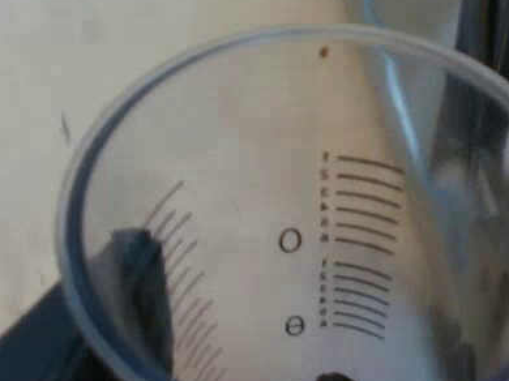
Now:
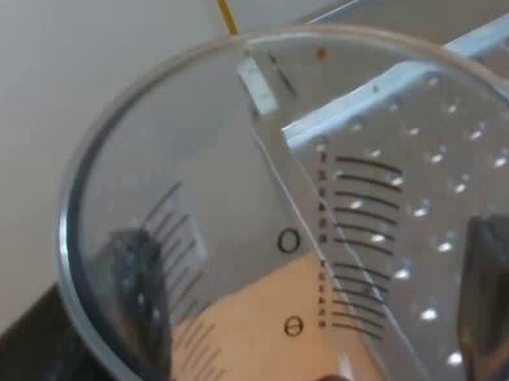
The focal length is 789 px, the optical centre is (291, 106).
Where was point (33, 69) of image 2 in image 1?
out of view
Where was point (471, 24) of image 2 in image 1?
out of view
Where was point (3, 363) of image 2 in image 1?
on the gripper
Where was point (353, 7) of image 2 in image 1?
out of view
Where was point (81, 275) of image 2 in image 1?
on the gripper
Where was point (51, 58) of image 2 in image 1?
out of view
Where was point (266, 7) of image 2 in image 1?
out of view
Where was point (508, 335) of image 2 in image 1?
on the gripper
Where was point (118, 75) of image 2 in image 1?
out of view
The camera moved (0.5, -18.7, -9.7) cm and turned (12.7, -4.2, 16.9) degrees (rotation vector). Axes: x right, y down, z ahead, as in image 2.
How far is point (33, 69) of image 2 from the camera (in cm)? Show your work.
Match in image 1: out of view, so can't triangulate
Depth by eye ≈ 101.5 cm
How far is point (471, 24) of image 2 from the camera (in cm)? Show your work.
Match in image 1: out of view, so can't triangulate
Depth by eye ≈ 33.2 cm
